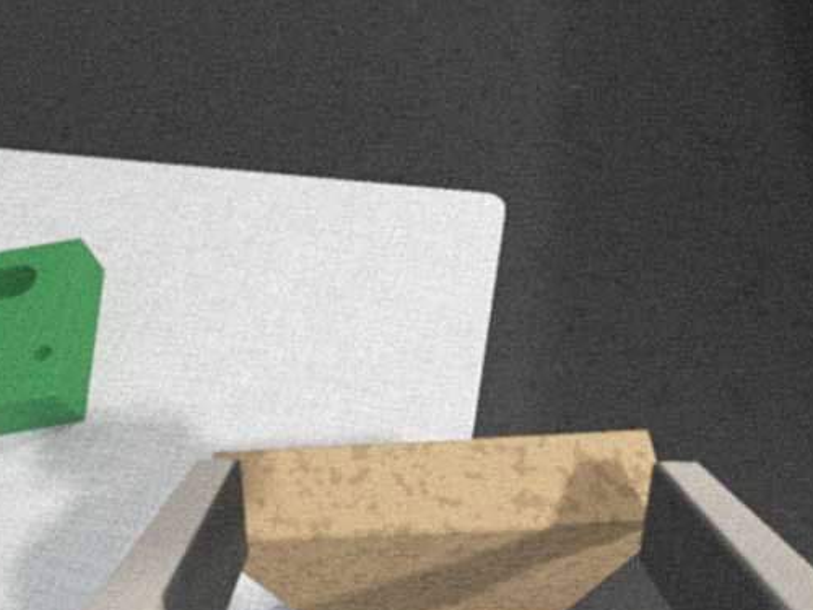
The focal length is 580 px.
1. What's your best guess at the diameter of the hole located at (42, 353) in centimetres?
1
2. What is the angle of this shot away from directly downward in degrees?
36
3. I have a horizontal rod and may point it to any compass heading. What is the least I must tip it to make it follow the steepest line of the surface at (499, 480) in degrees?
0
